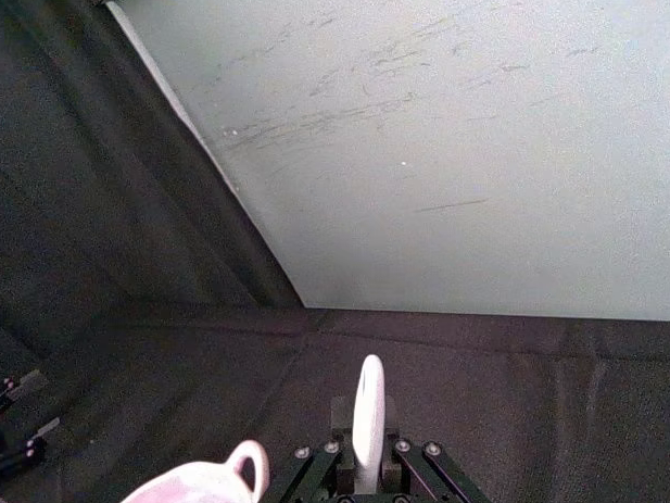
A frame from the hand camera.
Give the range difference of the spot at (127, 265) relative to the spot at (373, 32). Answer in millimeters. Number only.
308
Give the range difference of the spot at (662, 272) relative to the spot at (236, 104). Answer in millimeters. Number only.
-182
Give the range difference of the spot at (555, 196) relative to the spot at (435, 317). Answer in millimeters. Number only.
202
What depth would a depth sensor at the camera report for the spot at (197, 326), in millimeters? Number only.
638
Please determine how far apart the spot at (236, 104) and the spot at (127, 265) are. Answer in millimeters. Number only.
411
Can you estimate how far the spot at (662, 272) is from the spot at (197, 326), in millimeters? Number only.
687
